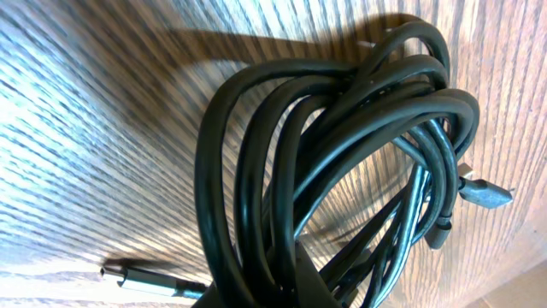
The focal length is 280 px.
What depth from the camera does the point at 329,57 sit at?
0.083 meters

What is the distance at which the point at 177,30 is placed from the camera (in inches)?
2.50

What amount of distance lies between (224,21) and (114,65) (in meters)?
0.027

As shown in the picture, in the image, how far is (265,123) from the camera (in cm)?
6.5

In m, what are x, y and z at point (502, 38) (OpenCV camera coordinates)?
(0.089, -0.045, 0.107)

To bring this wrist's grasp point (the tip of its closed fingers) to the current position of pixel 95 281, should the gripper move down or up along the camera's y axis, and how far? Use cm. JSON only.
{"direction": "down", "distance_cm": 1.8}

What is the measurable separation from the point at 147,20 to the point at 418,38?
0.077 m

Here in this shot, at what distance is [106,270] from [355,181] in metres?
0.112

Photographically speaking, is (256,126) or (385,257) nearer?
(256,126)

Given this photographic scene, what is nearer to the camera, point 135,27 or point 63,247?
point 135,27

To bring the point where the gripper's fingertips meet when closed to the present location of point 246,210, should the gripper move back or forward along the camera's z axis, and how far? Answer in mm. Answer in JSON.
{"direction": "back", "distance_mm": 33}

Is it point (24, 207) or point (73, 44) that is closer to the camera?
point (73, 44)

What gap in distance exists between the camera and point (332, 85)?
75 millimetres

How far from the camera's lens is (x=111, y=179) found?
0.083m

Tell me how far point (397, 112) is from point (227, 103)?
4.6 cm

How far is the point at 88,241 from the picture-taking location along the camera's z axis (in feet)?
0.313

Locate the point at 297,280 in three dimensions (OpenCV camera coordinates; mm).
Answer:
(5, 30, 66)

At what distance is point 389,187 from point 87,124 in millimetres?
138

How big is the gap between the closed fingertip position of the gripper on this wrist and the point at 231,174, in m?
0.030

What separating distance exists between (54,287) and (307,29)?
129 mm

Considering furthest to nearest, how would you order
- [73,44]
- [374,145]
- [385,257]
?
[385,257], [374,145], [73,44]

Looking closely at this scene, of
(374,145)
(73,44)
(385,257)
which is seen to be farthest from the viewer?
(385,257)

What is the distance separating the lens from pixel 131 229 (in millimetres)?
100

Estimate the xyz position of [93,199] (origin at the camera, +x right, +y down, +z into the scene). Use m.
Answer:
(-0.056, 0.014, 0.085)

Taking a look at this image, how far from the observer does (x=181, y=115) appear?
7.8 cm

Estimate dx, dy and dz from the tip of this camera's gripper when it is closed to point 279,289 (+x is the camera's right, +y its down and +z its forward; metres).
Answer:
(0.002, -0.002, -0.030)

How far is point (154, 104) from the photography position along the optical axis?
73 mm
